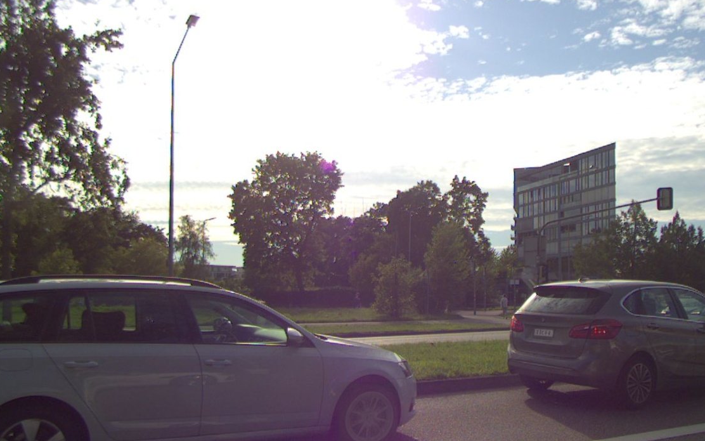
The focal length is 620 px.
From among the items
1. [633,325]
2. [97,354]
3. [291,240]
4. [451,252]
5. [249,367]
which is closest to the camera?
[97,354]

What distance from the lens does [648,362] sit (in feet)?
25.6

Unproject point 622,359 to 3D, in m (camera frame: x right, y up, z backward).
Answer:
(3.28, -1.61, -7.42)

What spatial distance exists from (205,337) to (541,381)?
562cm

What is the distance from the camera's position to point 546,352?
25.6 ft

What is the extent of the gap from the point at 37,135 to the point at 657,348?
63.4 ft

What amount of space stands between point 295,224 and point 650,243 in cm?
4443

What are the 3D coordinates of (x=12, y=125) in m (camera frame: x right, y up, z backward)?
(-10.50, 2.79, -19.73)

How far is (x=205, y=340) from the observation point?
4.86 meters

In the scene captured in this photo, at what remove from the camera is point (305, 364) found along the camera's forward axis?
5204 mm

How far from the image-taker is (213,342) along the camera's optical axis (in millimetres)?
4837

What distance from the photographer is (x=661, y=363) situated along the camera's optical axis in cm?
787

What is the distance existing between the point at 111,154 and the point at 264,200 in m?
58.4

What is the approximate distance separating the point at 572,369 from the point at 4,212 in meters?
18.4

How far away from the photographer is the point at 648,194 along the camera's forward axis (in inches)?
1128

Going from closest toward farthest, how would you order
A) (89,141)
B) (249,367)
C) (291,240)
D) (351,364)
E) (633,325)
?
1. (249,367)
2. (351,364)
3. (633,325)
4. (89,141)
5. (291,240)

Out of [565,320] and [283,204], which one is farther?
[283,204]

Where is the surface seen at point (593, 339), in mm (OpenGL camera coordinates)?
(2906, -1380, -7398)

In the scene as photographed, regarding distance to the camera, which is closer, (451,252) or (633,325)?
(633,325)

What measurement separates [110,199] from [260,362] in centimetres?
1751

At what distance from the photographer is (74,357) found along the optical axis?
170 inches

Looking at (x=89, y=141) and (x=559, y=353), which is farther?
(x=89, y=141)

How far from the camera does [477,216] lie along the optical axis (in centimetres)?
7273
